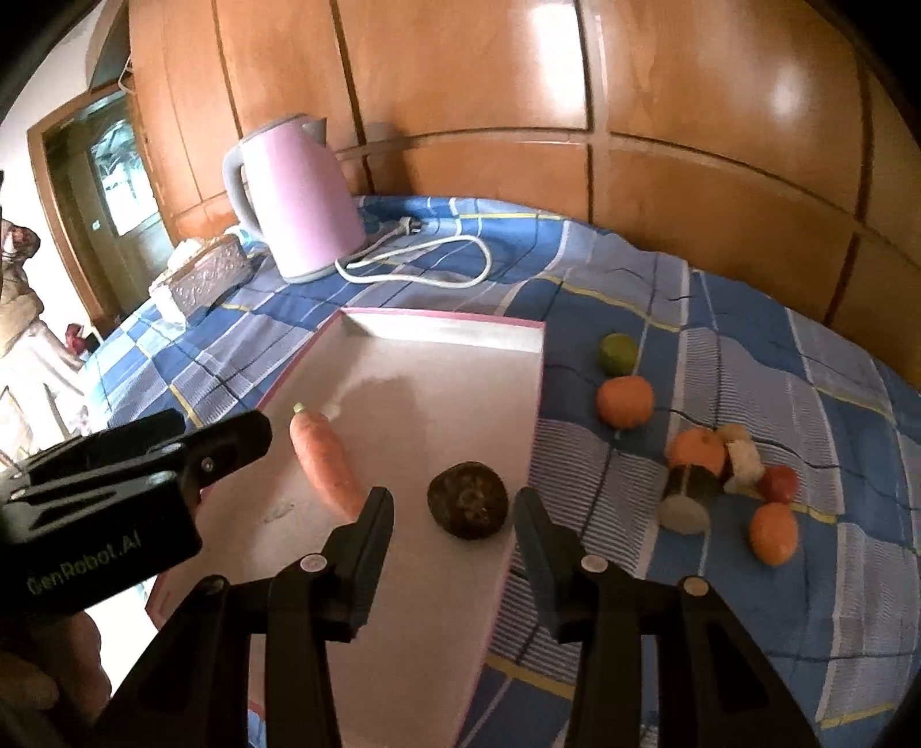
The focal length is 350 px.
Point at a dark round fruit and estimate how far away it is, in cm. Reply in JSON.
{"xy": [469, 501], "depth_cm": 17.4}
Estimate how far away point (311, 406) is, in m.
0.26
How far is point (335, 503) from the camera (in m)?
0.18
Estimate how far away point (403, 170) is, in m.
0.48
